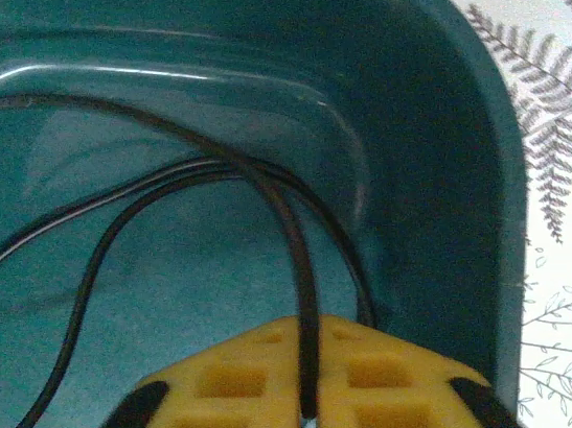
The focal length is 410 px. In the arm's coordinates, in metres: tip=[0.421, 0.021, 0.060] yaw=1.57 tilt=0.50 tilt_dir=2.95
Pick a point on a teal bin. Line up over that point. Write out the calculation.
Teal bin: at (302, 47)
Spot straight below the gripper: (293, 294)
Offset right in the picture ≈ 0.002 m
Offset up in the picture ≈ 0.071 m
Picture right, in the arm's axes = (cos(yaw), sin(yaw)) = (cos(1.57), sin(1.57)) = (0.001, 1.000)
Picture up, in the arm's axes = (-sin(yaw), cos(yaw)) = (-1.000, 0.001)
Move = offset right × picture right + offset up × picture up = 0.002 × (0.001, 1.000) + 0.071 × (-1.000, 0.001) = (-0.071, 0.002) m
Target = tip + move = (0.421, 0.021) + (-0.071, 0.002) = (0.350, 0.023) m
Distance to move = √((-0.071)² + 0.002²) = 0.071 m
Already lined up (within 0.02 m)? 0.071 ≥ 0.02, so no
